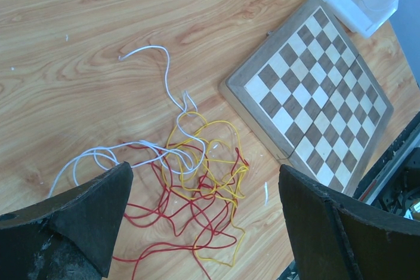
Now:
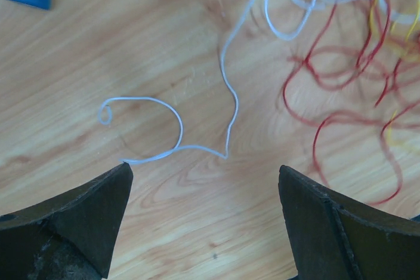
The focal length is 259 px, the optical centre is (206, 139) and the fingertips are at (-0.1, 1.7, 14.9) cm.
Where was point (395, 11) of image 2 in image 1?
[175, 170]
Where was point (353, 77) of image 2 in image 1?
[160, 214]
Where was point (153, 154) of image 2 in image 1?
out of view
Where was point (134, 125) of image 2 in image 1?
out of view
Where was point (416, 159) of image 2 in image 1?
[225, 270]
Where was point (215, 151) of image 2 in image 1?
out of view
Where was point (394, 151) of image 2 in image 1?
[207, 266]
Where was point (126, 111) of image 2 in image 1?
out of view
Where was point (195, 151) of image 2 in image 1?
out of view
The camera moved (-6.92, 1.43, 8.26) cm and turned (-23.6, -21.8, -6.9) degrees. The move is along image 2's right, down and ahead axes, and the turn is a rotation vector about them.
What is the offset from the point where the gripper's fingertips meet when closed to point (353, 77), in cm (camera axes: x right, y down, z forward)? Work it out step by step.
Match in image 1: (160, 214)
Lens distortion: small
Corrected for the turn = (160, 214) rotated by (23.6, 21.8, 6.9) degrees = (259, 104)
Parallax in x = 259 − 353 = -94 px
Pixels from centre = 259 − 206 = 53 px
Depth = (focal length × move right − pixels from centre × move ahead) ÷ parallax = (259 × (-6.92) − 53 × 8.26) ÷ (-94) = (-1792.28 − 437.78) ÷ (-94) = -2230.06 ÷ (-94) = 23.7 cm
Right of the camera ≈ 13.6 cm
Down from the camera ≈ -5.7 cm
From the fingertips = (right, down, depth) − fingertips = (13.6, -5.7, 23.7) − (-0.1, 1.7, 14.9) = (13.7, -7.4, 8.8) cm
Between the fingers? no
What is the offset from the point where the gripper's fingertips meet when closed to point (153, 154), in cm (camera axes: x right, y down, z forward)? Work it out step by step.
Match in image 1: out of view, so can't triangulate
Depth ≈ 23.7 cm
Right of the camera = (x − centre x) × depth ÷ focal length = (153 − 206) × 23.7 ÷ 259 = -4.8 cm
Down from the camera = (y − centre y) × depth ÷ focal length = (154 − 139) × 23.7 ÷ 259 = 1.4 cm
From the fingertips = (right, down, depth) − fingertips = (-4.8, 1.4, 23.7) − (-0.1, 1.7, 14.9) = (-4.7, -0.3, 8.8) cm
Between the fingers? no
